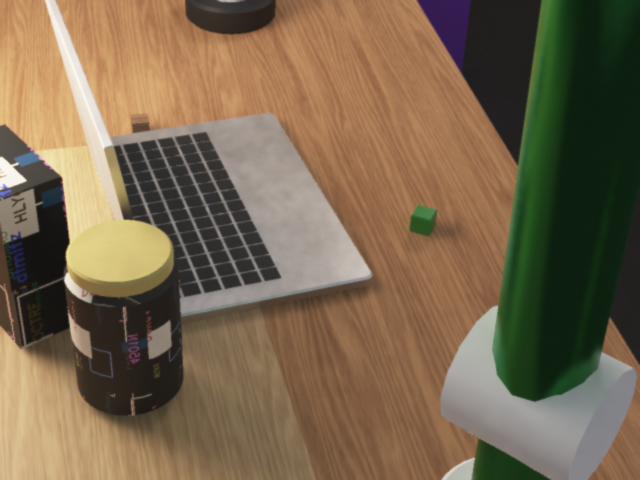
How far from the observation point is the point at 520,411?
2.344 ft

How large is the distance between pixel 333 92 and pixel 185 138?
211 mm

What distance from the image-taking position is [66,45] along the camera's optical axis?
101.5cm

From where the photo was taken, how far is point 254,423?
0.93 metres

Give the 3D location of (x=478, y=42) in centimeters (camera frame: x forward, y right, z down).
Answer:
(305.2, 42.2, -52.5)

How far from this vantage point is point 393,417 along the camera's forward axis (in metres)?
0.94

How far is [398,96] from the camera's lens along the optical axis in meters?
1.36

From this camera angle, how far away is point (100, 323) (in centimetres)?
86.5

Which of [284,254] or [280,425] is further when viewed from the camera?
[284,254]

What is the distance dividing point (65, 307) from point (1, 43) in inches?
21.87

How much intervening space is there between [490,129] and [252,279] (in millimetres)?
396

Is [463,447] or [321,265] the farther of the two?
[321,265]

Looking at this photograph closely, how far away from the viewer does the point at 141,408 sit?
922 millimetres

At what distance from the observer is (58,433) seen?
0.91 meters

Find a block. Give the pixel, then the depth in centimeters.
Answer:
[140,123], 125.6 centimeters

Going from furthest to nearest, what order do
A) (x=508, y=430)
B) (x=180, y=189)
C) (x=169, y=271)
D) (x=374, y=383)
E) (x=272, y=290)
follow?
(x=180, y=189) → (x=272, y=290) → (x=374, y=383) → (x=169, y=271) → (x=508, y=430)

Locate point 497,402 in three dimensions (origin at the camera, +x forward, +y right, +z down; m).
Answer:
(0.723, 0.112, 0.102)

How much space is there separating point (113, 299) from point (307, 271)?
0.848ft
